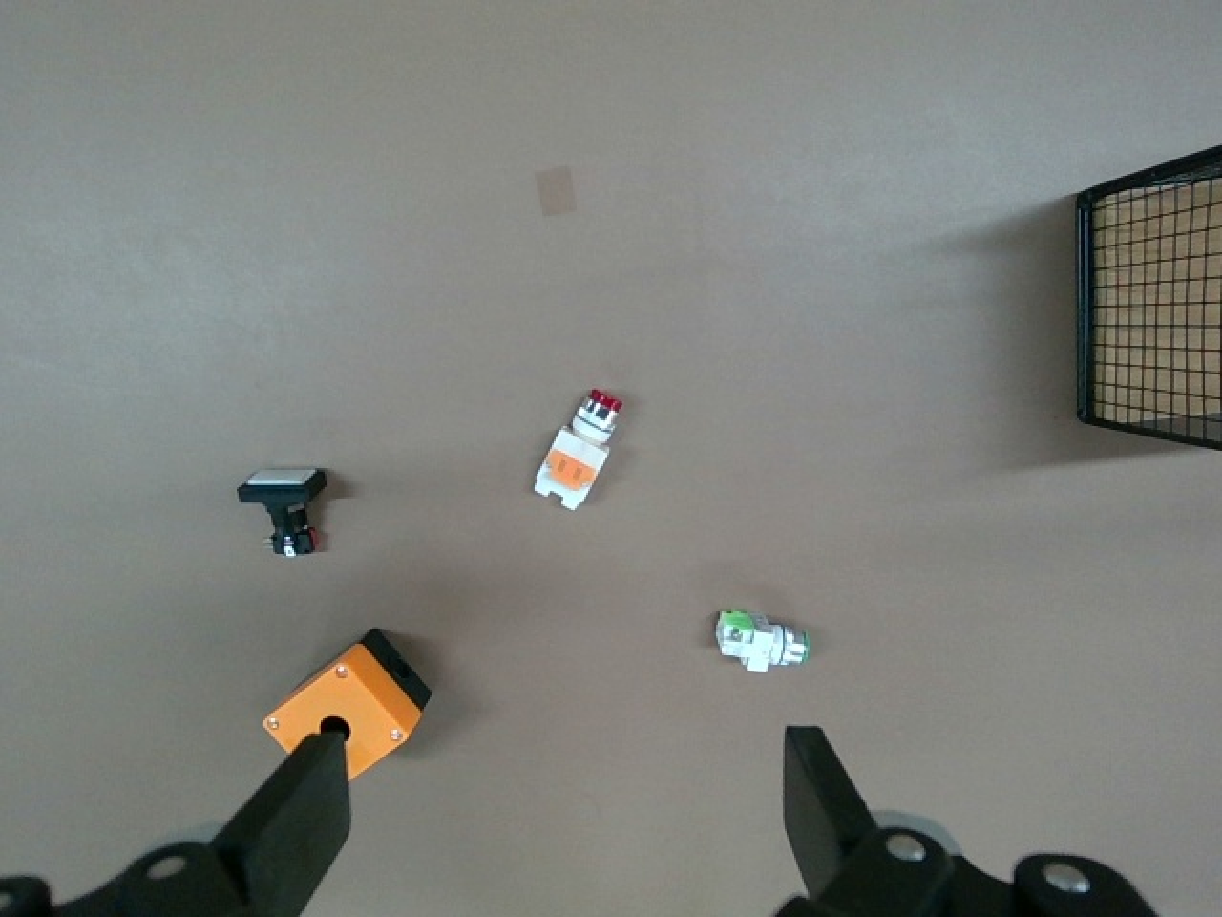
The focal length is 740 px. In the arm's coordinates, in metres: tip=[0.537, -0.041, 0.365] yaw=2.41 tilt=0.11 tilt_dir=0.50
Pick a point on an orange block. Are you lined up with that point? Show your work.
Orange block: pixel (367, 696)
Going straight down, the gripper lands at: (621, 453)
Gap right in the picture ≈ -0.175 m
Gap up in the picture ≈ -0.154 m
Picture right, in the arm's axes = (cos(yaw), sin(yaw)) = (cos(2.41), sin(2.41)) = (-0.744, 0.668)
Picture up, in the arm's axes = (-sin(yaw), cos(yaw)) = (-0.668, -0.744)
Move = gap right * picture right + gap up * picture up = -0.175 * (-0.744, 0.668) + (-0.154) * (-0.668, -0.744) = (0.233, -0.002) m
New position = tip + move = (0.537, -0.041) + (0.233, -0.002) = (0.770, -0.043) m
Length of the move = sqrt(0.233^2 + (-0.002)^2) = 0.233 m
Lined up (within 0.02 m)? 0.233 >= 0.02, so no
